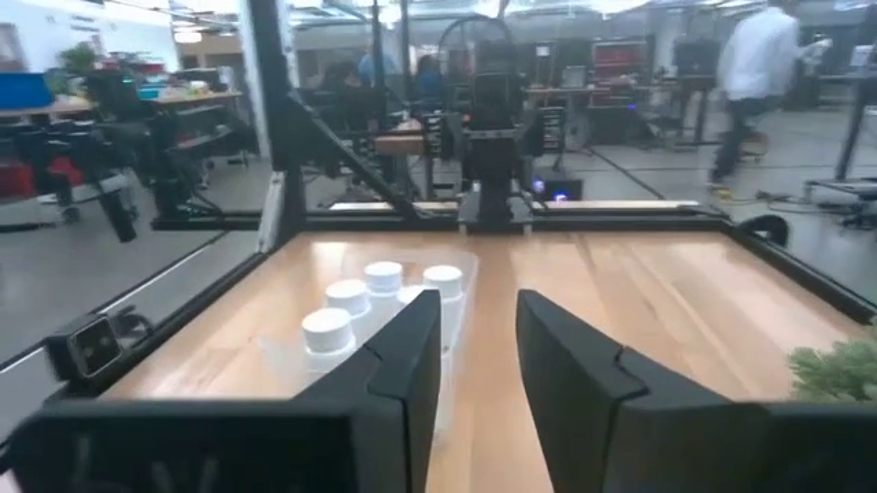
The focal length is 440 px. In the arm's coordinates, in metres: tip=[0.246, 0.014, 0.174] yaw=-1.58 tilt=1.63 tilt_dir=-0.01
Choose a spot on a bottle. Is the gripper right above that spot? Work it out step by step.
Bottle: pixel (330, 340)
Spot straight below the gripper: below the picture
Error right in the picture ≈ -0.083 m
Error up in the picture ≈ 0.162 m
Picture right, in the arm's axes = (cos(yaw), sin(yaw)) = (cos(-1.58), sin(-1.58)) = (-0.009, -1.000)
Picture up, in the arm's axes = (-sin(yaw), cos(yaw)) = (1.000, -0.009)
Move = error right × picture right + error up × picture up = -0.083 × (-0.009, -1.000) + 0.162 × (1.000, -0.009) = (0.163, 0.082) m
Goal = tip + move = (0.246, 0.014) + (0.163, 0.082) = (0.409, 0.096) m
Distance to move = √(0.163² + 0.082²) = 0.182 m
Lined up (within 0.02 m)? 0.182 ≥ 0.02, so no
